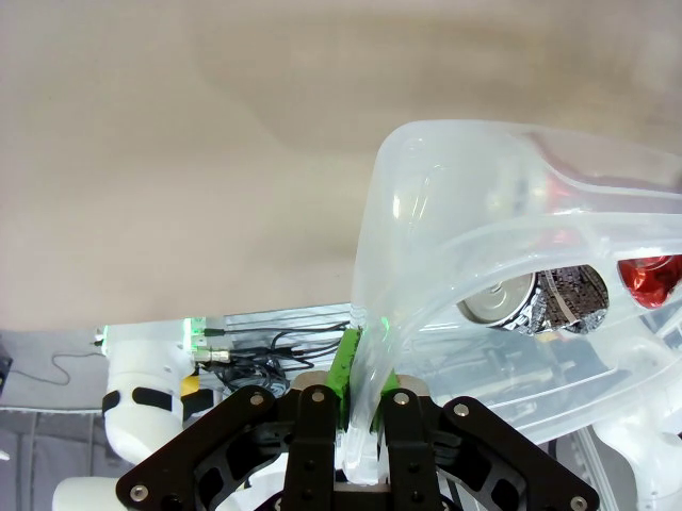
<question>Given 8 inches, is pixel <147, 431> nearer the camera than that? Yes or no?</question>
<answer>no</answer>
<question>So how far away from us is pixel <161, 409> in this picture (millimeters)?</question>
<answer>441 millimeters, roughly.</answer>
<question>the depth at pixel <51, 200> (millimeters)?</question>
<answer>About 253 millimeters from the camera.</answer>
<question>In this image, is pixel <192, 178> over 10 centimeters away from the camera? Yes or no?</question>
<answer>yes</answer>
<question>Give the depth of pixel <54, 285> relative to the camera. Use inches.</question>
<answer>Looks like 12.7 inches.</answer>
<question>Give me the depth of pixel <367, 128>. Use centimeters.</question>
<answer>Around 27.2 centimeters.</answer>
